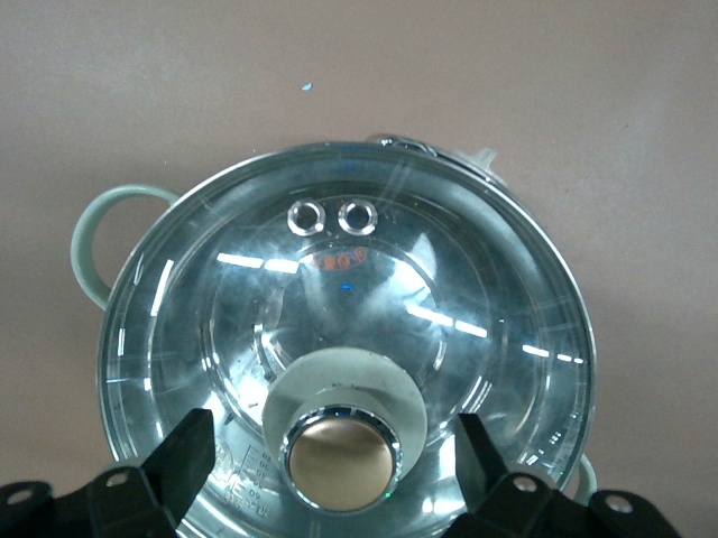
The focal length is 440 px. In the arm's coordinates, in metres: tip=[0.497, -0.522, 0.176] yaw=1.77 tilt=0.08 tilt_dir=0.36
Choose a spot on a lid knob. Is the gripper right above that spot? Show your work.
Lid knob: at (342, 453)
Going straight down, the gripper lands at: (335, 438)
Gap right in the picture ≈ 0.004 m
Gap up in the picture ≈ 0.002 m
Picture right, in the arm's axes = (cos(yaw), sin(yaw)) = (cos(1.77), sin(1.77)) = (-0.198, 0.980)
Picture up, in the arm's axes = (-sin(yaw), cos(yaw)) = (-0.980, -0.198)
Move = gap right * picture right + gap up * picture up = 0.004 * (-0.198, 0.980) + 0.002 * (-0.980, -0.198) = (-0.003, 0.004) m
Goal = tip + move = (0.497, -0.522) + (-0.003, 0.004) = (0.494, -0.518) m
Distance to move = sqrt((-0.003)^2 + 0.004^2) = 0.005 m
Lined up (within 0.02 m)? 0.005 < 0.02, so yes
